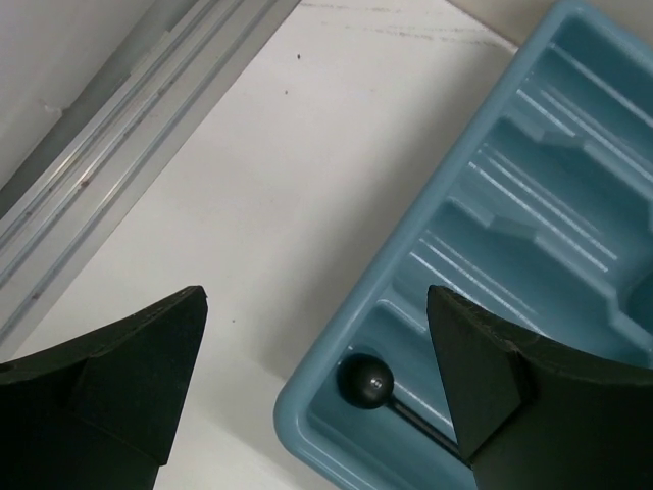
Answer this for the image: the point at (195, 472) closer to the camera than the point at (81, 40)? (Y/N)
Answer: Y
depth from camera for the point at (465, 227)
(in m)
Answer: 0.377m
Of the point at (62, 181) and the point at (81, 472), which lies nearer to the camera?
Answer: the point at (81, 472)
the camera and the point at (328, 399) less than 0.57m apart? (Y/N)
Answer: Y
